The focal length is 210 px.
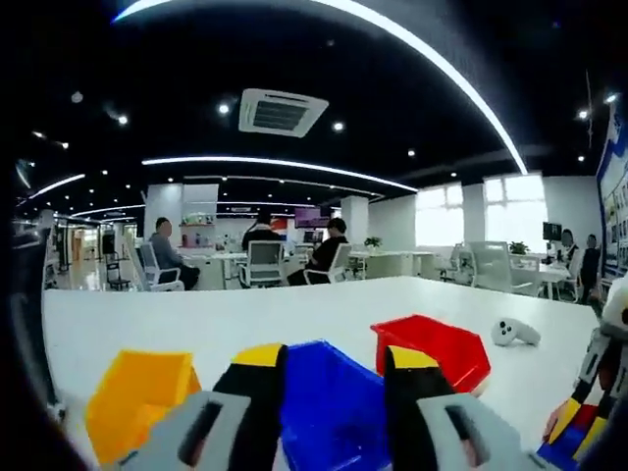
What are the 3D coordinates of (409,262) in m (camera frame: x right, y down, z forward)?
(1.654, 0.175, 4.008)

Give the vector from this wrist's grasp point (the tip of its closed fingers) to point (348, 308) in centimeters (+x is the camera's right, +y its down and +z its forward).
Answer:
(6.7, 12.3, 51.5)

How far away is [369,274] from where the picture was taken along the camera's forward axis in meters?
4.330

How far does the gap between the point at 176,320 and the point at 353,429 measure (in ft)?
1.694

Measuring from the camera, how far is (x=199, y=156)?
280.0 centimetres

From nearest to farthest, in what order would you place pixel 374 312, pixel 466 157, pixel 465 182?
1. pixel 374 312
2. pixel 466 157
3. pixel 465 182

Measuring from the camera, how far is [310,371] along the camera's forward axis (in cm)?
23.6

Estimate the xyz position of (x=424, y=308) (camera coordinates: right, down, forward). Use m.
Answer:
(0.312, 0.178, 0.608)

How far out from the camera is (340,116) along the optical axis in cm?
241.5

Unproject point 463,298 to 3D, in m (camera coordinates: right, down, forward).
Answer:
(0.525, 0.174, 0.669)

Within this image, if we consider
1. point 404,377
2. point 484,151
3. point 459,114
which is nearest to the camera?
point 404,377

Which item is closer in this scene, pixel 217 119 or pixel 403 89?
pixel 403 89

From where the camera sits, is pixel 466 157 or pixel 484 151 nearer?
pixel 484 151

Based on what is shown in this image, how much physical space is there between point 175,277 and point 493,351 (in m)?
2.752

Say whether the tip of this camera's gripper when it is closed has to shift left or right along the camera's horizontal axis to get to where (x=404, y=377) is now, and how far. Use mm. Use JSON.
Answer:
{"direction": "right", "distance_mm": 34}

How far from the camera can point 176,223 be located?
3.552 meters

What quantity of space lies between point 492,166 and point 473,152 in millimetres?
781

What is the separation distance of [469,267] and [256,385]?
418.7 cm

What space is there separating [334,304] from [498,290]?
1406 millimetres

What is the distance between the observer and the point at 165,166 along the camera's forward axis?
9.748ft

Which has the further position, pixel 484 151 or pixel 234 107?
pixel 484 151

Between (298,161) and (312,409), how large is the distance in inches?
159.70

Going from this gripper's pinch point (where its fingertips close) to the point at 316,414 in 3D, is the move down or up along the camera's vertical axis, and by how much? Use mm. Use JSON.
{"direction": "down", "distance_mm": 147}

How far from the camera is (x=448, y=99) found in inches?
68.56

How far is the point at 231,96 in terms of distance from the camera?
1.664 meters

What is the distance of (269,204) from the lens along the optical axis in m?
5.186

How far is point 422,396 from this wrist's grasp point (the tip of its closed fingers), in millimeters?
78
